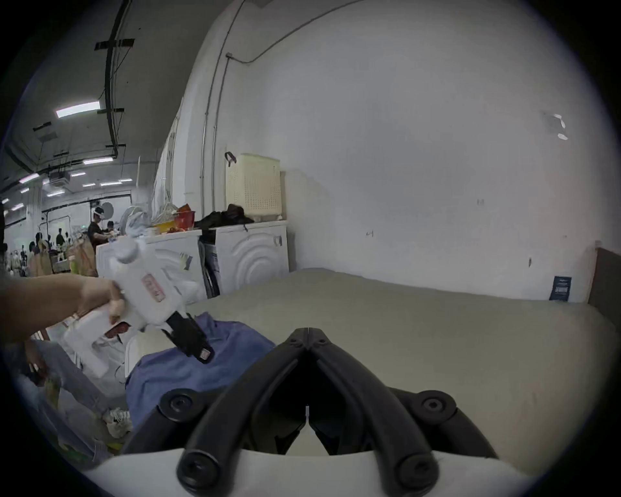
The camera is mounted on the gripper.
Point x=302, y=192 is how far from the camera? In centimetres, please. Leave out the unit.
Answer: 134.4
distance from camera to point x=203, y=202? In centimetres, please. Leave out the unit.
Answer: 157.9
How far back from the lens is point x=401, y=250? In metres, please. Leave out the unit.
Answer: 0.948
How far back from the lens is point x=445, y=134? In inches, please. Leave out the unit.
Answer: 26.3
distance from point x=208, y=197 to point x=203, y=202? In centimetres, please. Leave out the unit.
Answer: 6.7
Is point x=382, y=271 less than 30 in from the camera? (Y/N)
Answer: N
